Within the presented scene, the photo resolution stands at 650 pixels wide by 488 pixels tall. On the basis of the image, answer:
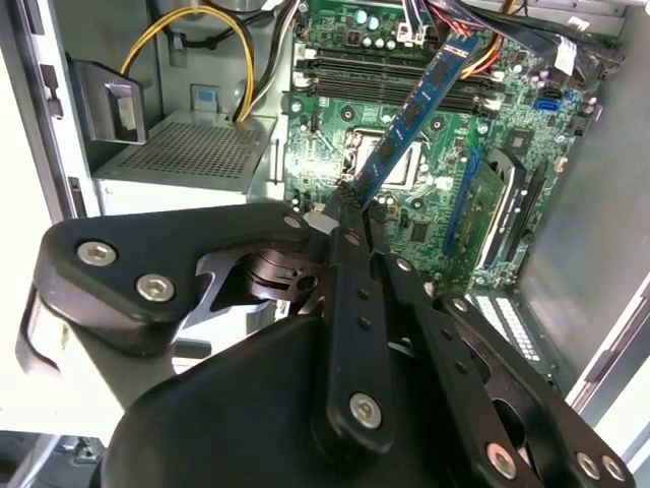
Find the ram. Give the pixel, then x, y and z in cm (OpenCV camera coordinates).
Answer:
[411,113], at (3.3, -4.8, 15.1)

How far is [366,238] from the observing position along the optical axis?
5.55 inches

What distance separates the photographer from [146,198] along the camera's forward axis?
8.63 inches

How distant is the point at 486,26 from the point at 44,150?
24.6 cm

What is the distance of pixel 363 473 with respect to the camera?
0.201ft

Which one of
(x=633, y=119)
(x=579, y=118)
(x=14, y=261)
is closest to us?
(x=14, y=261)

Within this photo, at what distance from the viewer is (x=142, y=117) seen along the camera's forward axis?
0.655 ft

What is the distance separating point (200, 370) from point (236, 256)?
38 millimetres

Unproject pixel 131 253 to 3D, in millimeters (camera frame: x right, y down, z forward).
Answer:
(-36, 2, 76)

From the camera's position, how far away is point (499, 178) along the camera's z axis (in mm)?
294

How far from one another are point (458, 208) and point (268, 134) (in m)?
0.179

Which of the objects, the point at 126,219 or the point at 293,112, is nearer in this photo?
the point at 126,219

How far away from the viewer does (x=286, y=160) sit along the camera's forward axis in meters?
0.355

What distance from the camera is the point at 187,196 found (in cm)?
21.8

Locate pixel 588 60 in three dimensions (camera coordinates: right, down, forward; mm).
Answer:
(164, -112, 246)

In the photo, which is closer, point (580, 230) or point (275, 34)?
point (275, 34)

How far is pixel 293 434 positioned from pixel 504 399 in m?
0.061

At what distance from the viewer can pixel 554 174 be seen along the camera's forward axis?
1.153 feet
